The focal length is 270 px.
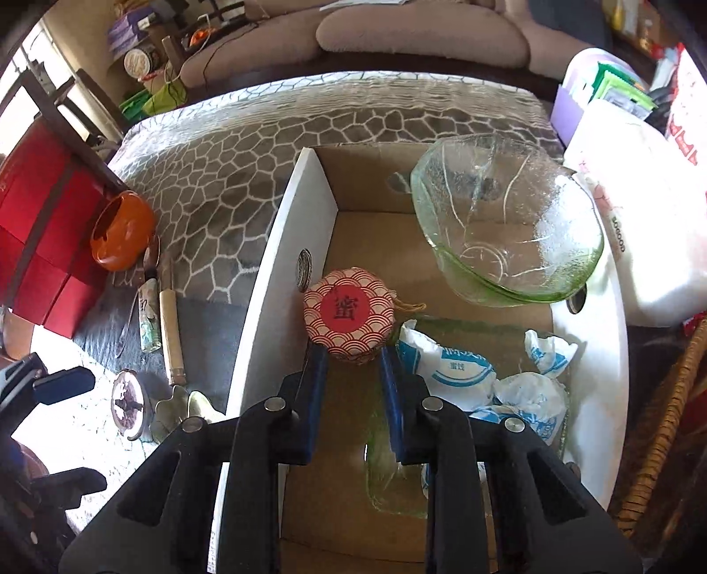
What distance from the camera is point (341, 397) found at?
15.1 cm

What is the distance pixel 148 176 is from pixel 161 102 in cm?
109.7

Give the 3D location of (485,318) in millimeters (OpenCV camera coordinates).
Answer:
(83, 21, 155)

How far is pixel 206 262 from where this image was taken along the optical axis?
21.1 cm

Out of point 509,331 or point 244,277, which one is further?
point 244,277

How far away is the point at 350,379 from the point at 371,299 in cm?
5.5

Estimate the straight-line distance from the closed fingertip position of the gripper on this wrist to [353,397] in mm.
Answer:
36

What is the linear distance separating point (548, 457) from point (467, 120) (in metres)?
0.293

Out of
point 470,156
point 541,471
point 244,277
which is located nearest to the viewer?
point 541,471

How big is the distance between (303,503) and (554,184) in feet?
0.797

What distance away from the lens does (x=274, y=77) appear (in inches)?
27.75

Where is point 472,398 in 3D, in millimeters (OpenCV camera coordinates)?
(56, 53, 110)

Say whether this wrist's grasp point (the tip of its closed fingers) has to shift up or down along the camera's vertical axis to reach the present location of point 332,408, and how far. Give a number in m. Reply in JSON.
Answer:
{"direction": "down", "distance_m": 0.036}

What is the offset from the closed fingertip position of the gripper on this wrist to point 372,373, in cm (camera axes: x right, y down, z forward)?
(1.1, 1.6, 2.4)

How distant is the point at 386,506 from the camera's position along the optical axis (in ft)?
0.343

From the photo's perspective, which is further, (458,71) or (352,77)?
(458,71)

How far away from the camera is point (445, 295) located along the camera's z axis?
165mm

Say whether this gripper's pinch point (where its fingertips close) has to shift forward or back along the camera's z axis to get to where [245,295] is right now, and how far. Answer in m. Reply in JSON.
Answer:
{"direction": "forward", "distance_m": 0.062}

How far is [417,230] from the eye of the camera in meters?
0.186

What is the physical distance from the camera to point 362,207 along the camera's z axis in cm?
19.5

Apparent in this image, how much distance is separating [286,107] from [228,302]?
262 millimetres

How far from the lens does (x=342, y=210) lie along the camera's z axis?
0.660 feet

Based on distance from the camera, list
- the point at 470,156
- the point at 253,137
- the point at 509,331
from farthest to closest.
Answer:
the point at 253,137 → the point at 509,331 → the point at 470,156

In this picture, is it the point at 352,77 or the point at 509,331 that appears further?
the point at 352,77

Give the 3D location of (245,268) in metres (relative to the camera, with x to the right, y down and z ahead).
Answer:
(-0.082, -0.013, 0.201)

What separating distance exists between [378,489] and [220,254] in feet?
0.681

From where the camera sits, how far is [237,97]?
0.343 metres
